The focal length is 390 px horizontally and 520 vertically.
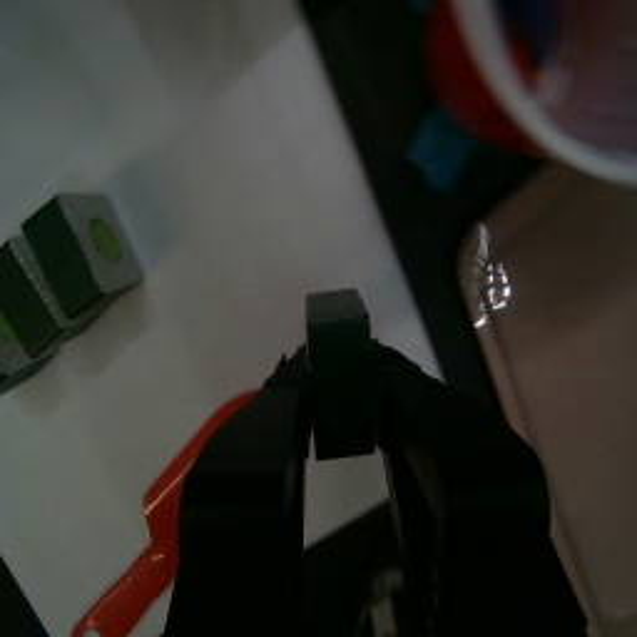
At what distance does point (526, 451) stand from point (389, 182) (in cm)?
15.1

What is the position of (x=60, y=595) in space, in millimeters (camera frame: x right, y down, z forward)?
(-178, 142, 264)

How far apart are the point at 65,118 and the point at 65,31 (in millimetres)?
33

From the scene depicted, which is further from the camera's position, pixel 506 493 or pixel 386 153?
pixel 386 153

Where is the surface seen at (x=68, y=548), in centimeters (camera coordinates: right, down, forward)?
(-16.9, 11.5, 25.8)

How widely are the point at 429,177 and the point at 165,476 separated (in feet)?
0.675

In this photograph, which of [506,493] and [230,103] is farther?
[230,103]

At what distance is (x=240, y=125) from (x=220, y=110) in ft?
0.040

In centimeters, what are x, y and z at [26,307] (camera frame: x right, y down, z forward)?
(-15.2, -0.5, 19.9)

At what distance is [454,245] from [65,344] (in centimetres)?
23.3

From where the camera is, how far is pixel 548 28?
182 millimetres

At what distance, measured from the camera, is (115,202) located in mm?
219

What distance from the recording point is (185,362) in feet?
0.753

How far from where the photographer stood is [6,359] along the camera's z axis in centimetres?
20.3

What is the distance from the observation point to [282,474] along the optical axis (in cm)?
7.5

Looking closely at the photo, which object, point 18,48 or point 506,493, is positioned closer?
point 506,493

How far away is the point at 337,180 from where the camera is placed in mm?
208

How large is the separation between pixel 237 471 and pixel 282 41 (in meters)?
0.181

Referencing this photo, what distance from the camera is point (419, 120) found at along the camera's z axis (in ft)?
0.660

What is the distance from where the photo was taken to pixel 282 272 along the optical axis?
0.217 meters

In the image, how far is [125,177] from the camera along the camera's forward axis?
0.216 m
